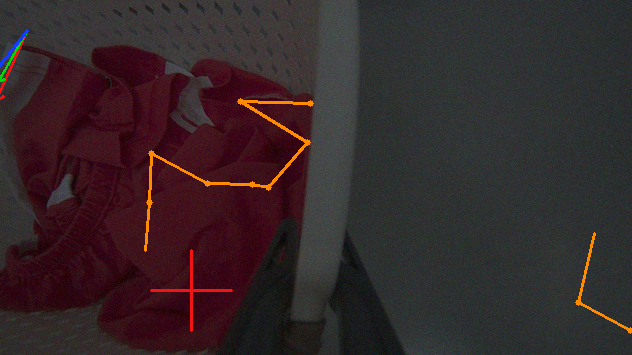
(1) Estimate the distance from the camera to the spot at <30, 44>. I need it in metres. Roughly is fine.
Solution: ~0.18 m
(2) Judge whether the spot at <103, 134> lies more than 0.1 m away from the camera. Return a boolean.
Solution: True
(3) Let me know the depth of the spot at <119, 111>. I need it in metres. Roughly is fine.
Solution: ~0.17 m
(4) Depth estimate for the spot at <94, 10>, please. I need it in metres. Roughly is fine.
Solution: ~0.17 m
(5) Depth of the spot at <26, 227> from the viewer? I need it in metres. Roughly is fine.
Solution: ~0.18 m
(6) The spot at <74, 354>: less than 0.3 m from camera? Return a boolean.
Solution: True
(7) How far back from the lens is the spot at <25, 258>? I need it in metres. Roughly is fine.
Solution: ~0.16 m
